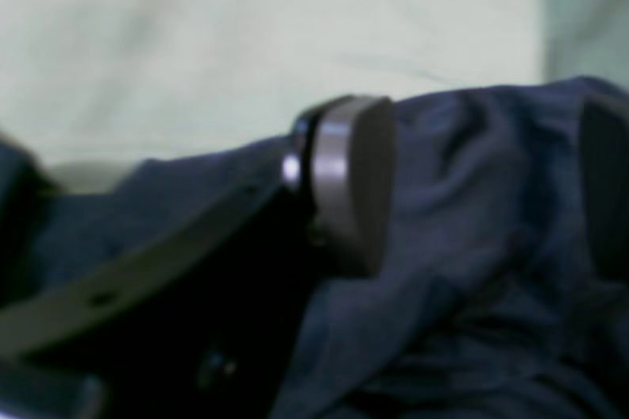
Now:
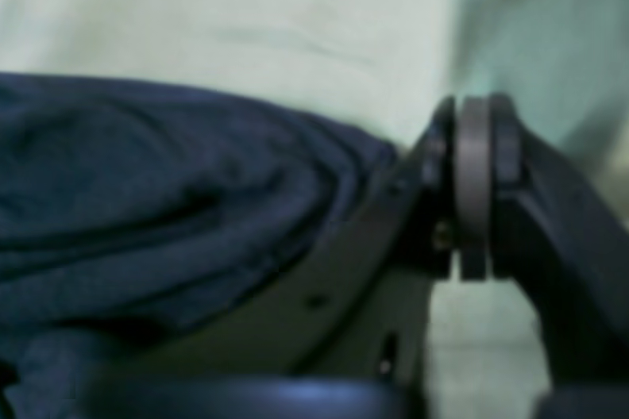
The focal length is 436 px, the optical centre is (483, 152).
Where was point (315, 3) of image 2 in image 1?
[422, 34]
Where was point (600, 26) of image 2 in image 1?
out of view
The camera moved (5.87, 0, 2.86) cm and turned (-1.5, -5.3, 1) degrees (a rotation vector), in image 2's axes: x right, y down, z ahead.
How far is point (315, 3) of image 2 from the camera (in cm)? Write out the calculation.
In image 1: (422, 34)
Lens distortion: small
Without the rotation = (422, 34) rotated by (1.5, 5.3, -1) degrees = (460, 23)
Disparity in x = 460 − 315 = 145 px
Pixels from centre = 460 − 483 = -23 px
Depth = (focal length × move right − pixels from centre × move ahead) / disparity = (436 × 5.87 − (-23) × 2.86) / 145 = (2559.32 − (-65.78)) / 145 = 2625.1 / 145 = 18.1 cm
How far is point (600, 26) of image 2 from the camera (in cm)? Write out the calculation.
In image 1: out of view, so can't triangulate
Depth ≈ 19.0 cm
